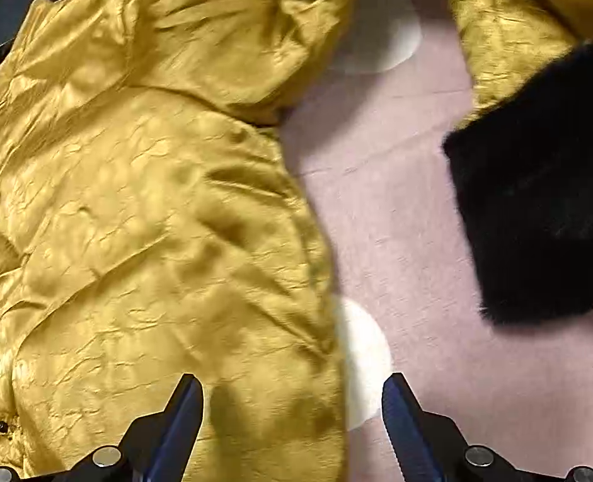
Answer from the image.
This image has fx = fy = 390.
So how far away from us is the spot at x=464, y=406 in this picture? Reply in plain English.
From the lens, the spot at x=464, y=406 is about 14.0 centimeters away.

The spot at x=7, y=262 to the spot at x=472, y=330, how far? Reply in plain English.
The actual distance between the spot at x=7, y=262 and the spot at x=472, y=330 is close to 24.4 centimeters.

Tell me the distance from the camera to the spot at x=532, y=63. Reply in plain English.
The camera is separated from the spot at x=532, y=63 by 14.9 centimeters.

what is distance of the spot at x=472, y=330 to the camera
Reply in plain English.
From the viewpoint of this photo, the spot at x=472, y=330 is 14.5 centimeters away.

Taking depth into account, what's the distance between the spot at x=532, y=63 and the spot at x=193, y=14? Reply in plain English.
The segment joining the spot at x=532, y=63 and the spot at x=193, y=14 has a length of 16.4 centimeters.

